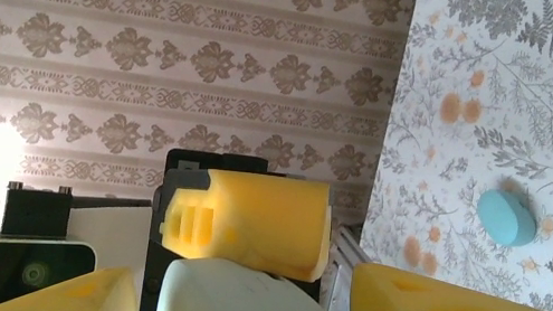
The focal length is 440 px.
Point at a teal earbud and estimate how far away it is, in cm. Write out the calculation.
Position in the image: (506, 217)
Opposite edges: (488, 233), (521, 205)
Apparent span = √((521 - 488)² + (233 - 205)²) = 43 px
Real span ≈ 4.3 cm
Depth = focal length × real span / apparent span = 440 × 4.3 / 43 = 44.0 cm
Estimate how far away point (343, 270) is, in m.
0.79
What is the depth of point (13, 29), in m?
0.67
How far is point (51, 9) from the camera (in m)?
0.67
